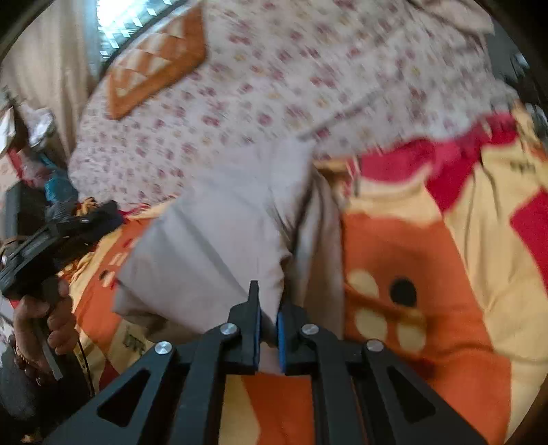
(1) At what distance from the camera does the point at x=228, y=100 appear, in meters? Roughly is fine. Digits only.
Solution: 0.40
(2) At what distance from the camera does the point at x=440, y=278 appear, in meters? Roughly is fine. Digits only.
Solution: 0.15
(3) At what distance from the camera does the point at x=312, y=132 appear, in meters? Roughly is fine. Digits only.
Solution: 0.35
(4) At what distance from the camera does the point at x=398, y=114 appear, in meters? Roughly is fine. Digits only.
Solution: 0.28
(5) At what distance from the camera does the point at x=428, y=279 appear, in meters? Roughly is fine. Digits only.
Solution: 0.15
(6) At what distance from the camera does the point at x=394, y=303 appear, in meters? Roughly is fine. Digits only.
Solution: 0.14
